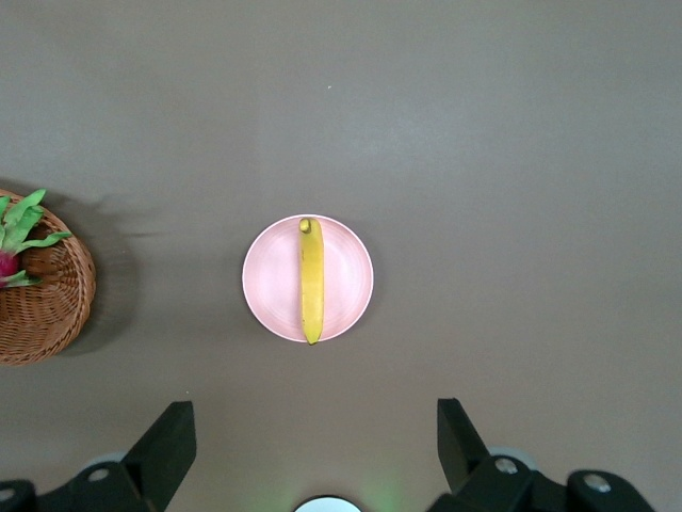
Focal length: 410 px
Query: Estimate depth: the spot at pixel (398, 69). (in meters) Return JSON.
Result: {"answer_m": 0.598}
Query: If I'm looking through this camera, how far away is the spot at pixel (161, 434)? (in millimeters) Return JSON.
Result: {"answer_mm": 123}
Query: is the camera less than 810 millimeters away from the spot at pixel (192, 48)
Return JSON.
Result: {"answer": true}
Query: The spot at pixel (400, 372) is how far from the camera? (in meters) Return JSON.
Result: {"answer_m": 0.674}
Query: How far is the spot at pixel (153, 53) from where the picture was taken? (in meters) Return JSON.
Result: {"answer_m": 0.583}
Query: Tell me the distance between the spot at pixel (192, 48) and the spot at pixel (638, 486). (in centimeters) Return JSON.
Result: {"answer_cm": 103.0}
